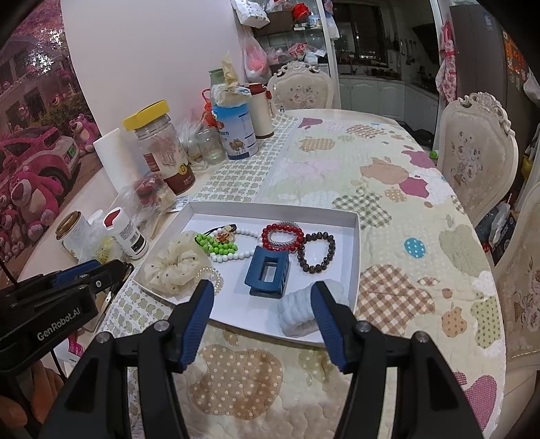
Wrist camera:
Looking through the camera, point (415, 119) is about 216 cm away.
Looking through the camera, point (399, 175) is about 42 cm away.
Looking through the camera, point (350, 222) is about 33 cm away.
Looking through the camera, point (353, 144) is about 57 cm away.
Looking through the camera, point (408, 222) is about 32 cm away.
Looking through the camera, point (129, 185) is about 42 cm away.
